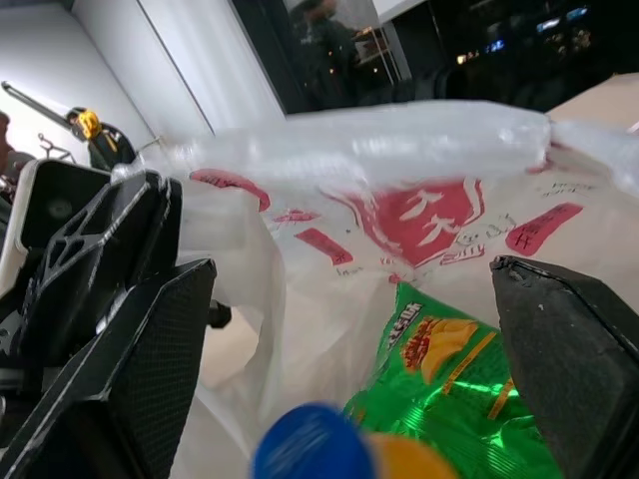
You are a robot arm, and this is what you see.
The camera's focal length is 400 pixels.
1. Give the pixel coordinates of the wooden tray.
No wooden tray in view, so I can't say.
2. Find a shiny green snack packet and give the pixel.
(449, 398)
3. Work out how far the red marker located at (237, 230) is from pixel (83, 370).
The camera can't see the red marker from here.
